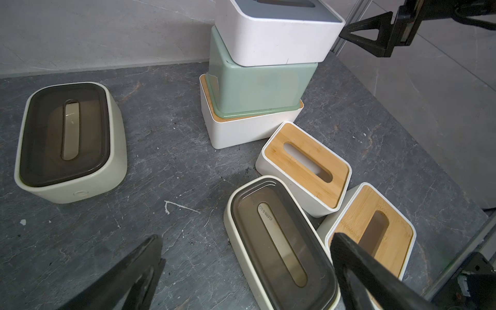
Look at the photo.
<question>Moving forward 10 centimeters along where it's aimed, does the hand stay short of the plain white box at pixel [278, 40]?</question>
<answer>yes</answer>
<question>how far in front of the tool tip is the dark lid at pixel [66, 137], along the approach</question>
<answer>~19.5 centimeters</answer>
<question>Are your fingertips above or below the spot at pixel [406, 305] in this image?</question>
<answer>above</answer>
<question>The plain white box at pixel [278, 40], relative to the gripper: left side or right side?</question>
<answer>right</answer>
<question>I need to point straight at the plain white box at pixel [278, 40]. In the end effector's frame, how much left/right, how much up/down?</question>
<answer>right by 4.2 centimeters, up by 10.4 centimeters</answer>
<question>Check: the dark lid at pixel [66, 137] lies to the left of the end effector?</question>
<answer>yes</answer>
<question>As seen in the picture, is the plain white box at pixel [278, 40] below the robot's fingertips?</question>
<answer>no</answer>
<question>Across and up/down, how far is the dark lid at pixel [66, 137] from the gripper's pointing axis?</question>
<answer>left by 29.3 centimeters, down by 2.4 centimeters</answer>
